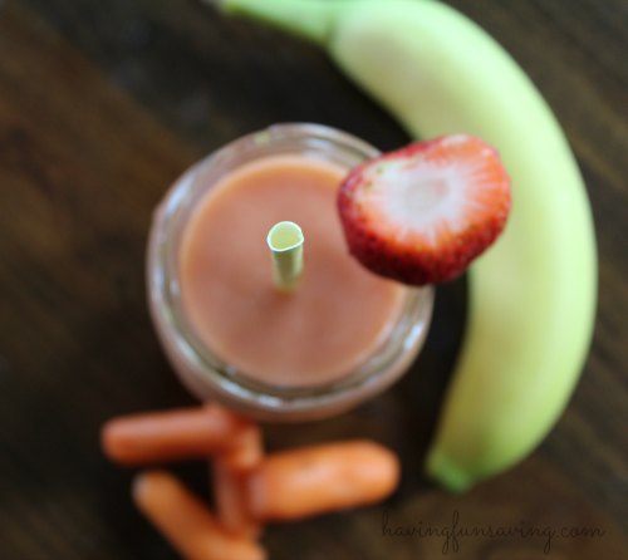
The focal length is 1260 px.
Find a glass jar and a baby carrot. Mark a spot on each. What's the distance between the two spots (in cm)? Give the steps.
Glass jar: pixel (207, 359), depth ≈ 32.7 cm
Baby carrot: pixel (320, 480), depth ≈ 36.0 cm
Difference in the image plane ≈ 4.7 cm
Depth difference = 36.0 − 32.7 = 3.3 cm
Straight-line distance = √(difference in the image plane² + depth difference²) = √(4.7² + 3.3²) = 5.7 cm
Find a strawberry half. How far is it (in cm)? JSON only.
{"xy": [425, 209], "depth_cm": 29.2}
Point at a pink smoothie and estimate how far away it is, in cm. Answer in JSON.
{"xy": [250, 291], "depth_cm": 33.2}
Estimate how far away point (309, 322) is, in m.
0.333
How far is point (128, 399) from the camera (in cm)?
37.1
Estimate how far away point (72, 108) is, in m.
0.372
